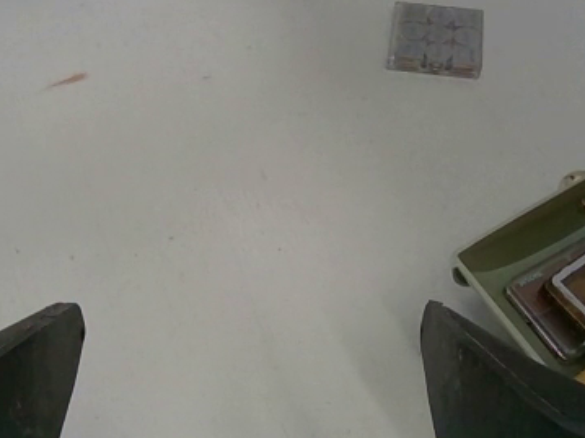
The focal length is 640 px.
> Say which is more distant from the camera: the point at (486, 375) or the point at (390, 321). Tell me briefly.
That would be the point at (390, 321).
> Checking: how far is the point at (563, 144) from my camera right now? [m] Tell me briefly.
About 0.46 meters.
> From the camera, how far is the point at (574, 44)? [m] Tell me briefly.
Its depth is about 0.51 meters.
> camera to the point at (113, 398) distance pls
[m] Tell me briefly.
Approximately 0.36 meters.
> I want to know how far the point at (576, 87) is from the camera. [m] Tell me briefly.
Somewhere near 0.49 meters.
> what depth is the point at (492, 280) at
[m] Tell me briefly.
Around 0.34 meters.
